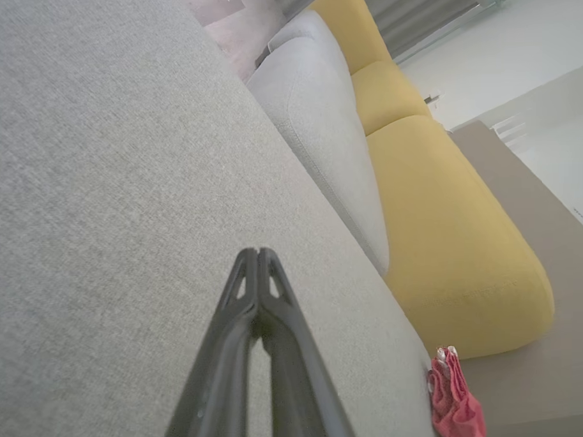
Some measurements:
Q: So how far away from us is the spot at [571, 405] in this picture?
A: ~0.773 meters
Q: So how far away from us is the spot at [49, 260] in this picture?
A: ~0.118 meters
Q: So how far away from us is the spot at [208, 66] in this picture?
A: ~0.314 meters
Q: So how far away from us is the spot at [365, 31] in this picture?
A: ~2.617 meters
